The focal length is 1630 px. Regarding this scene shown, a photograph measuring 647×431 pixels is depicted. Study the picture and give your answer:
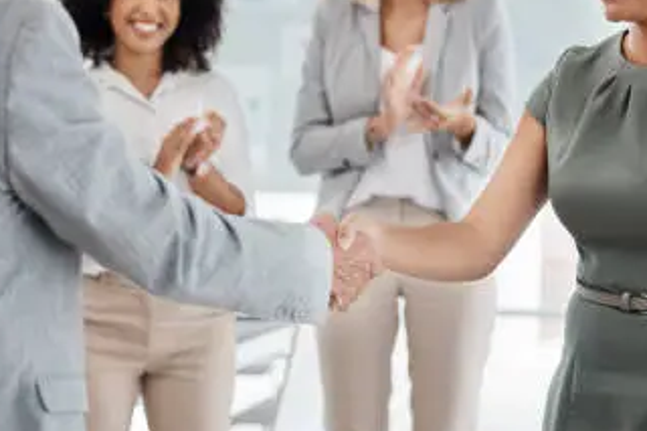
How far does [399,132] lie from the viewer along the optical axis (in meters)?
3.60

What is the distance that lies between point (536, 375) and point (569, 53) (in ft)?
20.0

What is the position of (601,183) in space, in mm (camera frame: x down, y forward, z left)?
(-42, 2115, -364)

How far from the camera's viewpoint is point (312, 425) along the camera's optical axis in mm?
4078

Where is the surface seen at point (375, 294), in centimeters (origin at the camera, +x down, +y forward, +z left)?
(17, 350, -11)

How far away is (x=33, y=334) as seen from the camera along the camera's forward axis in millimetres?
1863

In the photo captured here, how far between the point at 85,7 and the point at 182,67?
246 millimetres

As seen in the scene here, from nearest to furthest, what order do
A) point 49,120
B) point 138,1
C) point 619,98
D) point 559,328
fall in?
point 49,120, point 619,98, point 138,1, point 559,328

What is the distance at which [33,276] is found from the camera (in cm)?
187

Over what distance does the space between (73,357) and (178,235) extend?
0.19 metres

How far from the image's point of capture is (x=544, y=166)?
234 centimetres

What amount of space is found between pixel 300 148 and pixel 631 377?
166 cm

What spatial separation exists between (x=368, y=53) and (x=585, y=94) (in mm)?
1504

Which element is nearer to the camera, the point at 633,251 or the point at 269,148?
the point at 633,251

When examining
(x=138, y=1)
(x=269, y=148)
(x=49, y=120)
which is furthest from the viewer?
(x=269, y=148)

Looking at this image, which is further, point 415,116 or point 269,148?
point 269,148

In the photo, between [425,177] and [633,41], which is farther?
[425,177]

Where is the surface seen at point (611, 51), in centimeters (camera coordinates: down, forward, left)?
(-23, 225, -40)

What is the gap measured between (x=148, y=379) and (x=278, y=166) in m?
3.41

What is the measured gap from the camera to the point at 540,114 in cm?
231

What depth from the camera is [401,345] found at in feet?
28.7

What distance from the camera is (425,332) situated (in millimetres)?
3524

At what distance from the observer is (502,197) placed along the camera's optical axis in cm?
236
